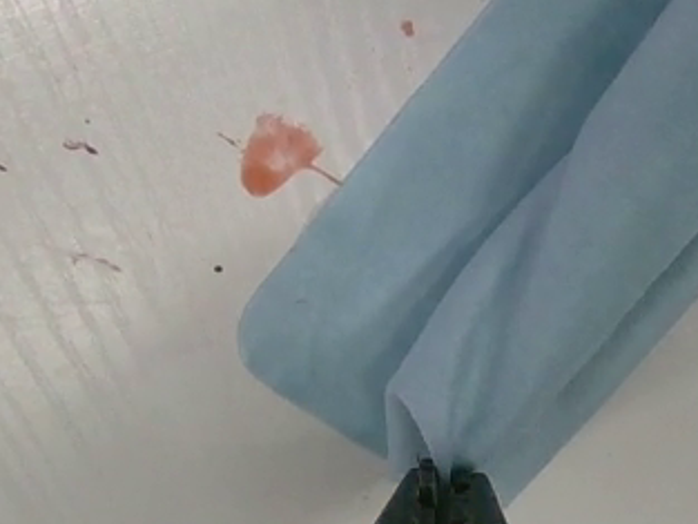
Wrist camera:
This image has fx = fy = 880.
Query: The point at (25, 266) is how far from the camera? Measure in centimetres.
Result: 14.6 centimetres
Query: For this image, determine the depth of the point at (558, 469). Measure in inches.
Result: 6.5 inches
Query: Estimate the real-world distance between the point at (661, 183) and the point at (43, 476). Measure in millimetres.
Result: 116 millimetres
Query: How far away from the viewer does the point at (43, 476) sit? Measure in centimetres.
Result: 15.9 centimetres
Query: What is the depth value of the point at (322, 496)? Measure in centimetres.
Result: 16.3 centimetres
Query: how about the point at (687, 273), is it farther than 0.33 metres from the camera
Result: no
